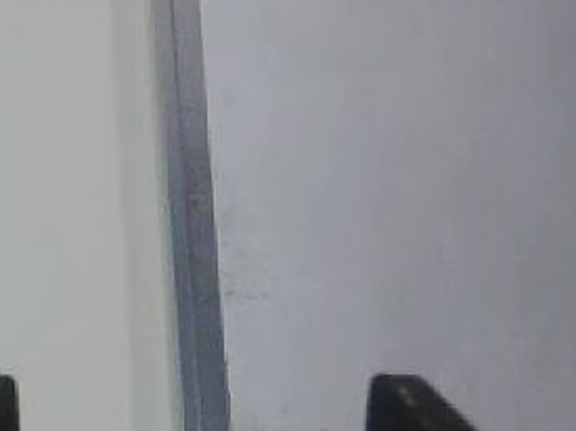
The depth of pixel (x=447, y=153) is 392 mm.
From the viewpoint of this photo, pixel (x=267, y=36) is 386 mm away.
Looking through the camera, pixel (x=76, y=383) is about 354 mm away.
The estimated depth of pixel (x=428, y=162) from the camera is 390 mm.
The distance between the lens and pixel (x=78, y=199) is 364 mm.
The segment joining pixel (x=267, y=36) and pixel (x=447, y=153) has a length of 80 mm.
